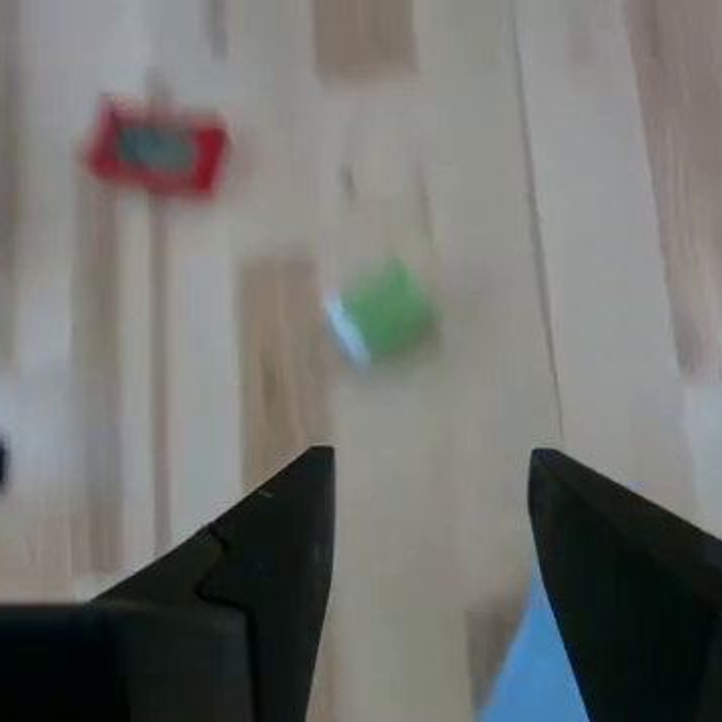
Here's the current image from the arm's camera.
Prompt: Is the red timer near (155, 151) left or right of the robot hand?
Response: Should be left.

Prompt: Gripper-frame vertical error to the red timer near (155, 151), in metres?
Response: 0.043 m up in the tool frame.

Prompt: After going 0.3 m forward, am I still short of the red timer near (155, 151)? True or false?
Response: false

